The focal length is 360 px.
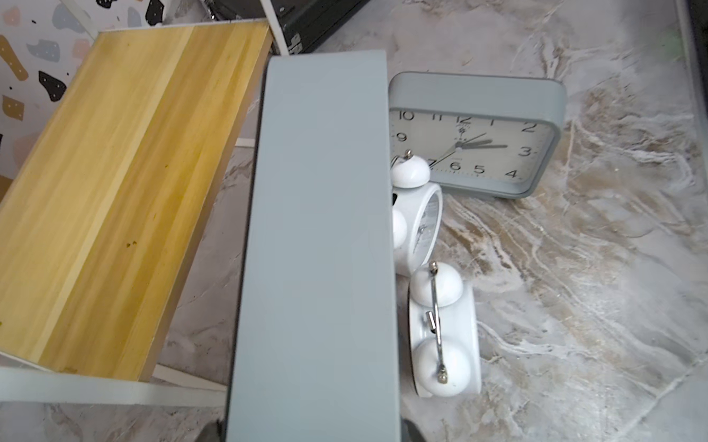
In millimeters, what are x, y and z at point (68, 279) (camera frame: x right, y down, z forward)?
(-195, 38, 219)

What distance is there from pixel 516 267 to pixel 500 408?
11.8 cm

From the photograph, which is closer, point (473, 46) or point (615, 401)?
point (615, 401)

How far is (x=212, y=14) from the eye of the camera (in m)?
0.56

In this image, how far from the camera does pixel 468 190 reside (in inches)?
15.30

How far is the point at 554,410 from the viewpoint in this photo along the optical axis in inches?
11.78

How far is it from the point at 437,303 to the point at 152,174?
0.731 ft

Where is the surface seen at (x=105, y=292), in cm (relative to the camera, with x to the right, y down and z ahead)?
(-16.2, 4.4, 21.1)

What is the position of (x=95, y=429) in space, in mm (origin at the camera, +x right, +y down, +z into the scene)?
(-269, 203, 330)

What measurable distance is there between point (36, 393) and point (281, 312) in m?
0.13

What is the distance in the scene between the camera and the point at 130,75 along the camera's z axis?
0.30m

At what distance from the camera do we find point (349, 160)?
0.334 ft

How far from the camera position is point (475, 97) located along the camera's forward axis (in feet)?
1.03

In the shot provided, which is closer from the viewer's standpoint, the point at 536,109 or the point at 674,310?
the point at 536,109

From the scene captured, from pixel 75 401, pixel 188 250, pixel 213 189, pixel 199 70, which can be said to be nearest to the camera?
pixel 75 401

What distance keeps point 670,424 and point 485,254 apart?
17.2cm

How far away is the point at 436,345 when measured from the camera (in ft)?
0.78

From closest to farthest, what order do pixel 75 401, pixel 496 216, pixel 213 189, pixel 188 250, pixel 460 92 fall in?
pixel 75 401 → pixel 188 250 → pixel 213 189 → pixel 460 92 → pixel 496 216

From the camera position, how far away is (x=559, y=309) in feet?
1.09

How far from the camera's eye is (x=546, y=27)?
468 mm

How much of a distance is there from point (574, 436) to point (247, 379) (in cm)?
31.2

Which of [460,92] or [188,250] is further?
[460,92]

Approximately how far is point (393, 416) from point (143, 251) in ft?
0.68
